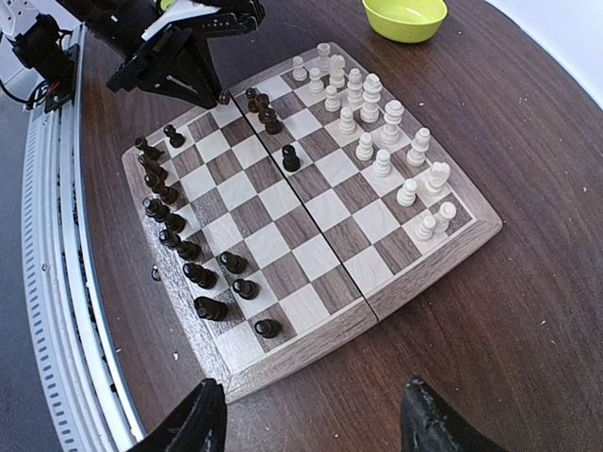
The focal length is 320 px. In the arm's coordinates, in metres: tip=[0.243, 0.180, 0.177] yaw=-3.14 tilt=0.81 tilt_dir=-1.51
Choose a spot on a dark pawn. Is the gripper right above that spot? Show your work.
Dark pawn: at (236, 264)
Where the gripper would land: (325, 368)
Offset right in the image ≈ -0.068 m
Offset up in the image ≈ 0.082 m
Image right, in the arm's axes = (cos(yaw), sin(yaw)) = (cos(-3.14), sin(-3.14)) = (-1.000, -0.002)
Image up, in the arm's axes = (-sin(yaw), cos(yaw)) = (0.002, -1.000)
Move = offset right * image right + offset up * image up = -0.068 * (-1.000, -0.002) + 0.082 * (0.002, -1.000) = (0.068, -0.082) m
Target = tip + move = (0.243, 0.180) + (0.068, -0.082) = (0.311, 0.098) m
Length of the move = sqrt(0.068^2 + (-0.082)^2) = 0.107 m
Lined up (within 0.02 m)? 0.107 >= 0.02, so no
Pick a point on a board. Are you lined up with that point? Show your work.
Board: at (323, 233)
Where the gripper would land: (325, 368)
Offset right in the image ≈ 0.002 m
Offset up in the image ≈ 0.109 m
Image right, in the arm's axes = (cos(yaw), sin(yaw)) = (cos(-3.14), sin(-3.14)) = (-1.000, -0.002)
Image up, in the arm's axes = (-sin(yaw), cos(yaw)) = (0.002, -1.000)
Move = offset right * image right + offset up * image up = 0.002 * (-1.000, -0.002) + 0.109 * (0.002, -1.000) = (-0.002, -0.109) m
Target = tip + move = (0.243, 0.180) + (-0.002, -0.109) = (0.241, 0.071) m
Length of the move = sqrt((-0.002)^2 + (-0.109)^2) = 0.109 m
Lined up (within 0.02 m)? 0.109 >= 0.02, so no
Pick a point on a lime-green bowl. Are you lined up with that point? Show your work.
Lime-green bowl: at (421, 24)
Where the gripper would land: (325, 368)
Offset right in the image ≈ 0.133 m
Offset up in the image ≈ 0.355 m
Image right, in the arm's axes = (cos(yaw), sin(yaw)) = (cos(-3.14), sin(-3.14)) = (-1.000, -0.002)
Image up, in the arm's axes = (-sin(yaw), cos(yaw)) = (0.002, -1.000)
Move = offset right * image right + offset up * image up = 0.133 * (-1.000, -0.002) + 0.355 * (0.002, -1.000) = (-0.132, -0.355) m
Target = tip + move = (0.243, 0.180) + (-0.132, -0.355) = (0.111, -0.175) m
Length of the move = sqrt((-0.132)^2 + (-0.355)^2) = 0.379 m
Lined up (within 0.02 m)? 0.379 >= 0.02, so no
